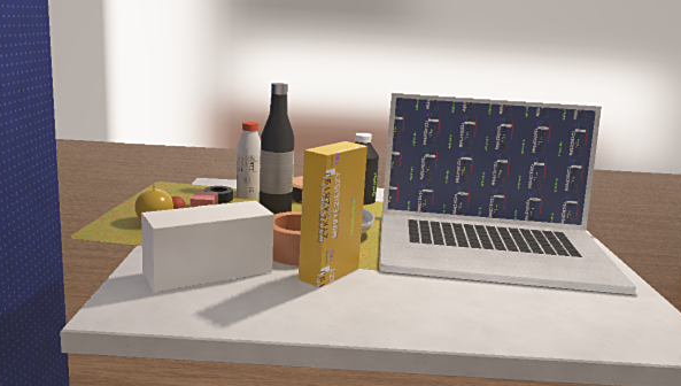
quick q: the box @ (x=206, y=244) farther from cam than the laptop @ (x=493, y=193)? No
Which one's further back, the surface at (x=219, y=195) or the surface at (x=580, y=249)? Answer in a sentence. The surface at (x=219, y=195), it's more distant.
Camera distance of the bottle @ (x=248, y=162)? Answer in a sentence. It's 114.3cm away.
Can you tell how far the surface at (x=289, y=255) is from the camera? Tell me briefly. Roughly 87.4cm from the viewpoint.
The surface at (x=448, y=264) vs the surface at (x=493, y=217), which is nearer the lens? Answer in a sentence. I'd say the surface at (x=448, y=264).
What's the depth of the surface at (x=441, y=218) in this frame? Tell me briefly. Roughly 108.3cm from the viewpoint.
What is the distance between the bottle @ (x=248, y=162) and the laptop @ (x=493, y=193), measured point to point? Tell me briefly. roughly 45.0cm
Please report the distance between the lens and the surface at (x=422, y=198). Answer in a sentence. It's about 108.1cm away.
